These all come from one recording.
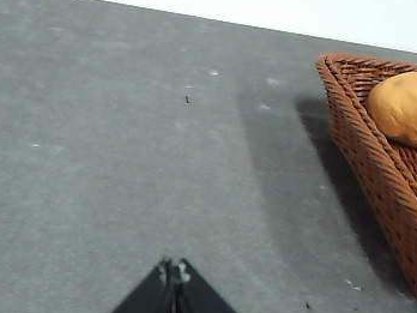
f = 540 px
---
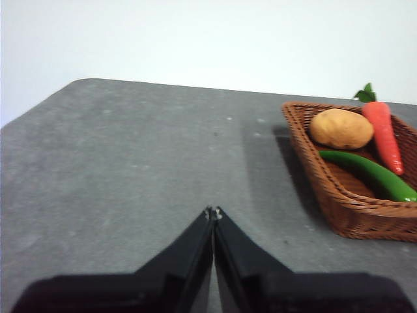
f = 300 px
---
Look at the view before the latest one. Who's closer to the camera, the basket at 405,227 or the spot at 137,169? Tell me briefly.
The basket at 405,227, by the look of it.
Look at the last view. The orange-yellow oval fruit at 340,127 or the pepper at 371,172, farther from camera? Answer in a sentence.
The more distant is the orange-yellow oval fruit.
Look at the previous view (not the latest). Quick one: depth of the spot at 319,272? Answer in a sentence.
The camera is 33.3 cm from the spot at 319,272.
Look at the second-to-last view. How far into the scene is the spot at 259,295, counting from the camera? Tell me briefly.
Around 30.6 cm.
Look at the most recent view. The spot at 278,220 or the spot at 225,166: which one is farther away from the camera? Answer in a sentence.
It's the spot at 225,166.
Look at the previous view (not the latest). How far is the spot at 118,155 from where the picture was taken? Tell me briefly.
Maybe 40.3 cm.
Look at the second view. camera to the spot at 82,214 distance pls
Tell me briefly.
About 31.6 cm from the camera.
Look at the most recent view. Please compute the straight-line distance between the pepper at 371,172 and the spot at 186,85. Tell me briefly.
Around 51.3 cm, point to point.
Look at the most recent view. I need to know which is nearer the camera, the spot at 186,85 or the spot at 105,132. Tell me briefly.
The spot at 105,132, it seems.
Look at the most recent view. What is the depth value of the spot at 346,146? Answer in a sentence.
I'd say 46.7 cm.
